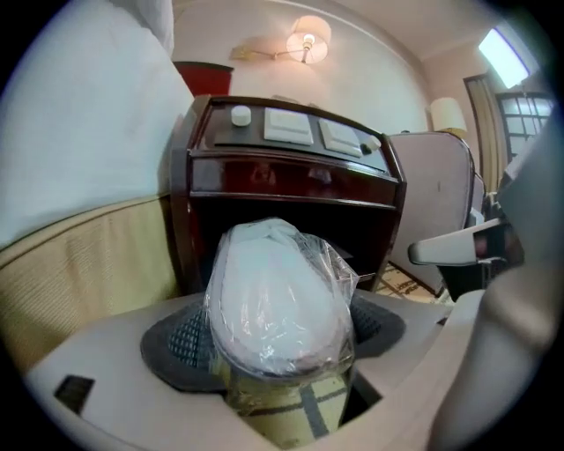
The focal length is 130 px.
[INFO] the surface at [359, 160] vs the surface at [242, 153] nearer camera: The surface at [242, 153].
[INFO] the surface at [167, 138] depth: 7.1 inches.
[INFO] the surface at [248, 191] camera range: 8.1 inches.
